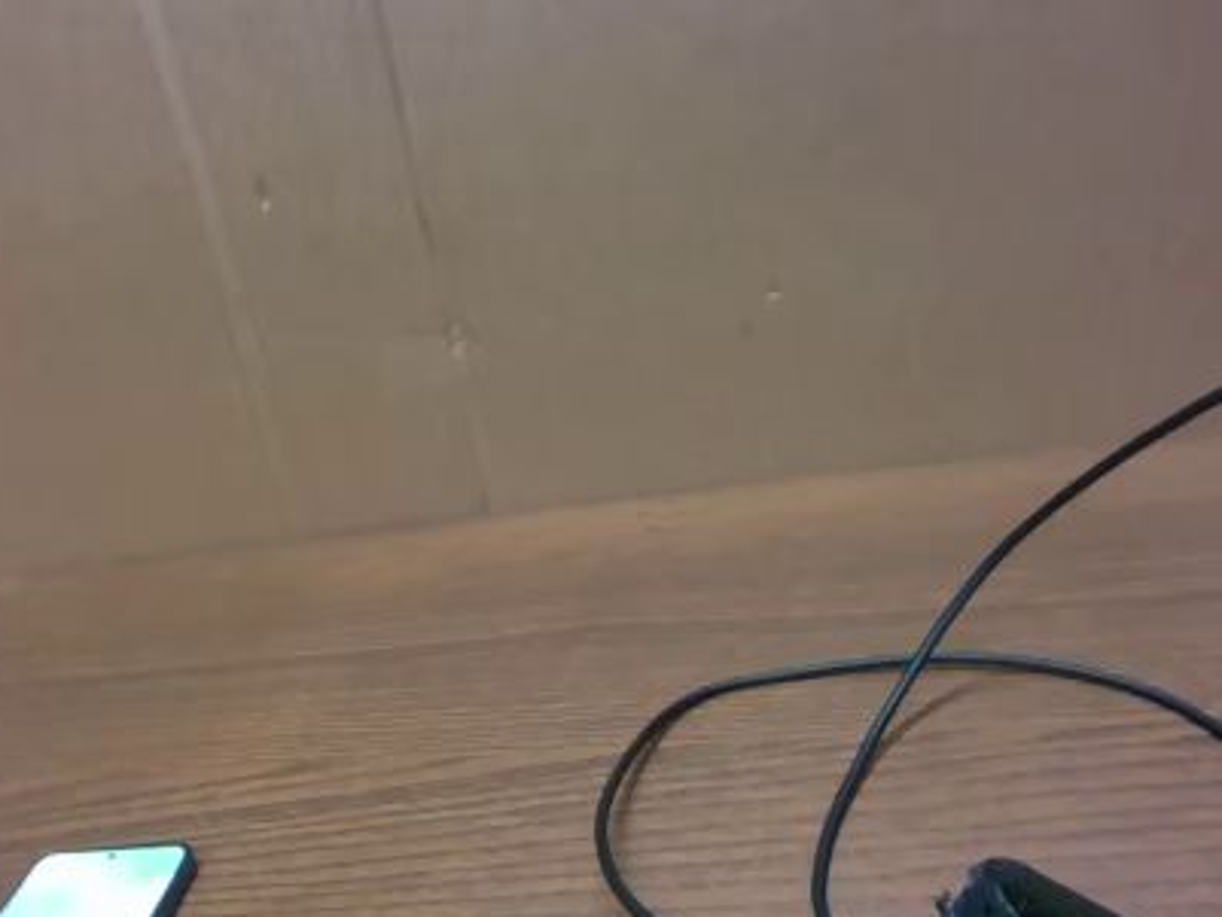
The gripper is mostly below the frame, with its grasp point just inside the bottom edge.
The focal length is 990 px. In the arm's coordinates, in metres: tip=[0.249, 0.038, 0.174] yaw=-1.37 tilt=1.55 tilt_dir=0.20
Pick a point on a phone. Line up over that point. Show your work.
Phone: at (86, 915)
Spot straight below the gripper: below the image
Error right in the image ≈ -0.197 m
Error up in the image ≈ 0.209 m
Image right, in the arm's axes = (cos(yaw), sin(yaw)) = (cos(-1.37), sin(-1.37)) = (0.199, -0.980)
Image up, in the arm's axes = (-sin(yaw), cos(yaw)) = (0.980, 0.199)
Move = error right * image right + error up * image up = -0.197 * (0.199, -0.980) + 0.209 * (0.980, 0.199) = (0.166, 0.235) m
Target = tip + move = (0.249, 0.038) + (0.166, 0.235) = (0.415, 0.273) m
Distance to move = sqrt(0.166^2 + 0.235^2) = 0.288 m
Lined up before moving (within 0.02 m)? 0.288 >= 0.02, so no
